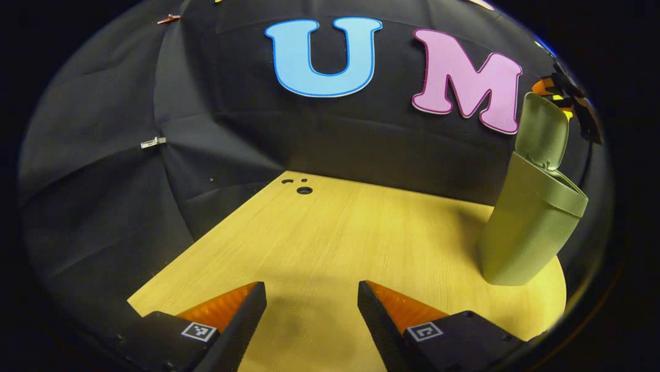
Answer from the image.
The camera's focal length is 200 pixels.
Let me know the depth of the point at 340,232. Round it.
0.47 m.

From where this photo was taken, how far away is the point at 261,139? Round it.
0.68 m.

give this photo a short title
gripper facing a tabletop bin

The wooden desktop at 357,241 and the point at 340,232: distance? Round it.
0.05 m.

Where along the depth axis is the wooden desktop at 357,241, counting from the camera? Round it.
0.44 m.

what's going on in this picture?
a gripper with two black and orange fingers is over a light wooden table with an olive green bin on it, in front of a black backdrop with big letters on it.

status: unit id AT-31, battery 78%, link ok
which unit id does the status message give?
the unit id is AT-31.

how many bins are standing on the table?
there's just one bin.

